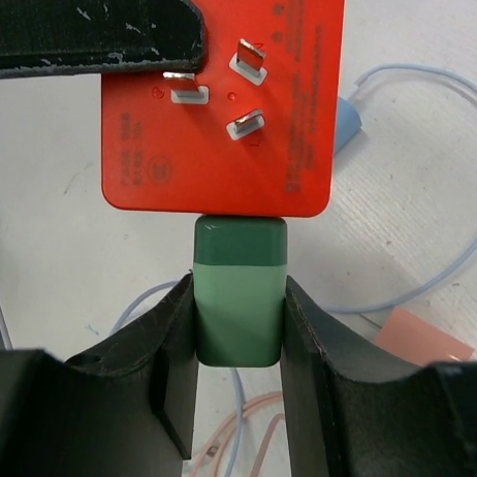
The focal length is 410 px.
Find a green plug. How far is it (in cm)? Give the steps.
Pixel: (237, 291)
Endpoints: (194, 290), (284, 294)
Apparent span = sqrt((284 - 194)**2 + (294 - 290)**2) = 90 px
Physical span ~ 2.6 cm
Distance from the camera = focal length * physical span / apparent span = 410 * 2.6 / 90 = 11.8 cm
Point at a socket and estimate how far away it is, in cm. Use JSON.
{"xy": [225, 95], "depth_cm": 9.7}
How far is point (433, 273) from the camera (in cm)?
23.5
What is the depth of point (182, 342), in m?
0.100
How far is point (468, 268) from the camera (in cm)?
22.8
